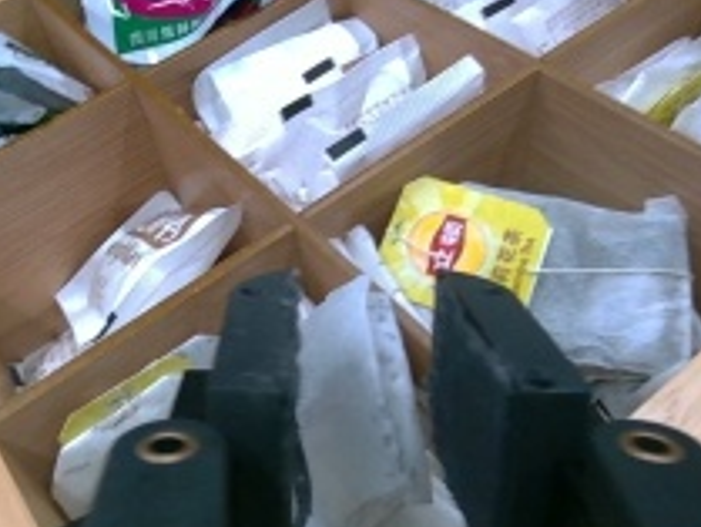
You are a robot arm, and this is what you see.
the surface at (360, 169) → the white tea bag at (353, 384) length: 0.071 m
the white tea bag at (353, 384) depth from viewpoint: 0.097 m
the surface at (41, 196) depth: 0.181 m
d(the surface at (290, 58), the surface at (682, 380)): 0.129 m
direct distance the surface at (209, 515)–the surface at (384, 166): 0.103 m
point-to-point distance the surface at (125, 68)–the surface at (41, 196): 0.039 m
